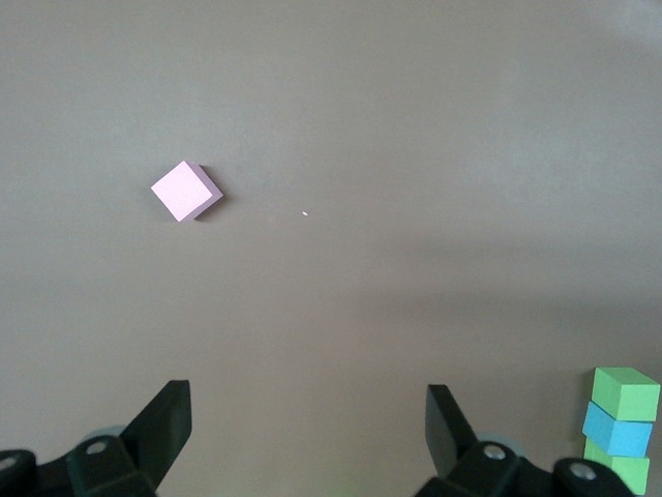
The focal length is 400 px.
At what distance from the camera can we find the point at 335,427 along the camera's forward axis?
66.1 centimetres

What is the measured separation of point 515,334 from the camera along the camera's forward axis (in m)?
0.647

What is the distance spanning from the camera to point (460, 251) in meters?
0.626

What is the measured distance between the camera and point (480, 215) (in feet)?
2.033

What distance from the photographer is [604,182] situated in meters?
0.617

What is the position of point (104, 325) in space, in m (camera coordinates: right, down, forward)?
(-0.362, 0.115, 0.628)

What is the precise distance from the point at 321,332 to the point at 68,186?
1.452 feet

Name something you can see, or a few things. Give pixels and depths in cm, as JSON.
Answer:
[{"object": "green block", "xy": [626, 393], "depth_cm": 60.3}]

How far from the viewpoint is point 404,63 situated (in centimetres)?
58.5

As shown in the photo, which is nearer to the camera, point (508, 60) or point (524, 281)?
point (508, 60)

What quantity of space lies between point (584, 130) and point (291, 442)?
0.678m

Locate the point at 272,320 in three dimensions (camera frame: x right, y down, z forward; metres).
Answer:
(-0.097, 0.106, 0.634)

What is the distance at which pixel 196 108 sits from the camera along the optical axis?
1.924ft

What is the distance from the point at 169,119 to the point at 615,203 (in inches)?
27.37

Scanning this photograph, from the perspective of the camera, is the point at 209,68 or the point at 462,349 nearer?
the point at 209,68

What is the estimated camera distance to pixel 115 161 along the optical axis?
594mm

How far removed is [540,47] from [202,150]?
52.3cm

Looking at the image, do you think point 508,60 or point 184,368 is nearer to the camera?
point 508,60
